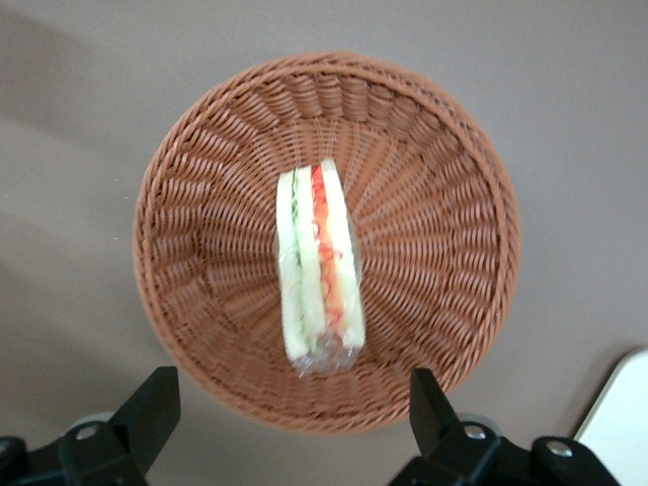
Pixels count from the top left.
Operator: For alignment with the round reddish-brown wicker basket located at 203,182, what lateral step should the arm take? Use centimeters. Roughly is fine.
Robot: 9 cm left.
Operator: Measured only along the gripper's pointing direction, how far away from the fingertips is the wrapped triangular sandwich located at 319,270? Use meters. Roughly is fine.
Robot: 0.09 m.
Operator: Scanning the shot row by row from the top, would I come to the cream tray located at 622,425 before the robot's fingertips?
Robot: No.
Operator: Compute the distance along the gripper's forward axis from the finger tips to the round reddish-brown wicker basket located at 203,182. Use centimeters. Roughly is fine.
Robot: 18 cm.
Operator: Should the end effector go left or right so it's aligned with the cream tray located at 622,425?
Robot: Right.
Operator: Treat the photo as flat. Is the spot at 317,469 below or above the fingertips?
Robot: Below.
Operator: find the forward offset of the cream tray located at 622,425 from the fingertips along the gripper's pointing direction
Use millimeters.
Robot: 181 mm.
